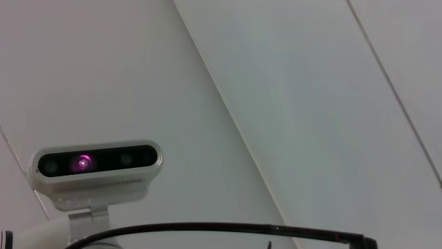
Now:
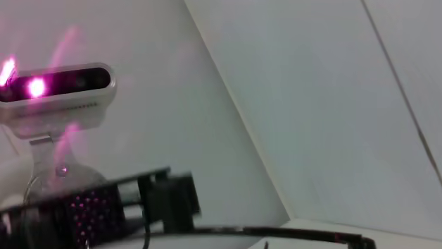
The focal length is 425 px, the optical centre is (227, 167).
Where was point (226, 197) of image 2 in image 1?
out of view
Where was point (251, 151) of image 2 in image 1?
[270, 204]
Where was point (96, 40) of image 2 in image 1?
[123, 100]
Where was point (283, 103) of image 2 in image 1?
[303, 157]
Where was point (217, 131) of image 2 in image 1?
[236, 185]
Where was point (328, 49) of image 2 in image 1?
[346, 105]
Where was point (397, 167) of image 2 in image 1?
[421, 220]
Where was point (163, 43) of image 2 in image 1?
[185, 102]
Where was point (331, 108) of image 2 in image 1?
[350, 162]
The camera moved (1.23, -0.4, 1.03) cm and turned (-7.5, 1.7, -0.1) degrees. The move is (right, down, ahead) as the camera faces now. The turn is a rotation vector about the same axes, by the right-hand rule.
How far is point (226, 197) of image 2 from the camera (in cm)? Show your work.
Match in image 1: out of view, so can't triangulate
Depth ~ 81.6 cm
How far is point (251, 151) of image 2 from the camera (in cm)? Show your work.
Match in image 1: (270, 204)
Lens distortion: small
Corrected for the turn = (270, 204) rotated by (7.5, -1.7, 0.1) degrees = (257, 148)
Shift in x = 257 - 251 = 6 px, too small to triangulate
Depth ~ 83.3 cm
